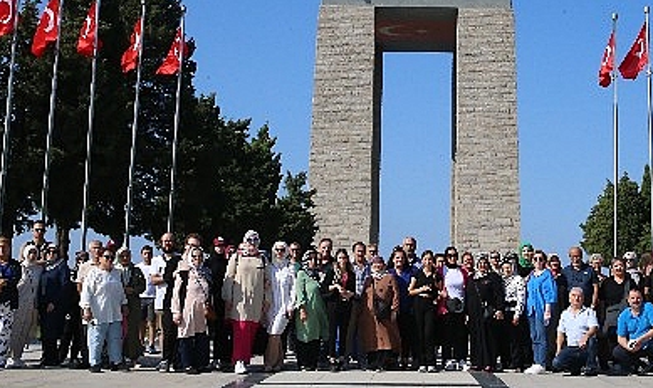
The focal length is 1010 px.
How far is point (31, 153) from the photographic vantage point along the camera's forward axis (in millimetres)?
27306

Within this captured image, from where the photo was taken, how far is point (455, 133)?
32.0 metres

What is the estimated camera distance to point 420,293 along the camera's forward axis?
12.8 m

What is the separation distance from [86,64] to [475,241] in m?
12.1

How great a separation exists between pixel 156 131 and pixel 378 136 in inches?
275

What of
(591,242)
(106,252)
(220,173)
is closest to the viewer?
(106,252)

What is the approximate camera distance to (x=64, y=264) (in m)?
13.0

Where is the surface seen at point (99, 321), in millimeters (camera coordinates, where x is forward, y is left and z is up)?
(12449, 2734, -1545)

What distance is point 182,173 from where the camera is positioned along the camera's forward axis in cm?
3015

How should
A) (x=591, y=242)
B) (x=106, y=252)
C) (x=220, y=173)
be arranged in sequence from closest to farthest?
(x=106, y=252) < (x=220, y=173) < (x=591, y=242)

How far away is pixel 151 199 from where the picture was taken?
1233 inches

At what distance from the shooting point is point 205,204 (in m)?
31.7

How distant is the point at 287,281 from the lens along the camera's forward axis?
12.4m

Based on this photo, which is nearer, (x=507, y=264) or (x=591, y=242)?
(x=507, y=264)

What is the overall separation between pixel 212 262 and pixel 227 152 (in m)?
23.0

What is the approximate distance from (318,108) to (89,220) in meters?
7.53

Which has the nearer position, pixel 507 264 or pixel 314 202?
pixel 507 264

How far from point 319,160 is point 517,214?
6164 millimetres

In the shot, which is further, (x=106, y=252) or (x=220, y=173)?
(x=220, y=173)

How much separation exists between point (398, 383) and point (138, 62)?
13.6 m

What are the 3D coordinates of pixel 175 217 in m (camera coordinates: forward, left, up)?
(30.44, 4.47, -0.70)

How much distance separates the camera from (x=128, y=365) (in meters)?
13.1

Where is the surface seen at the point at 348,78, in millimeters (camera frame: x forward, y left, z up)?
(31108, -675, 3560)
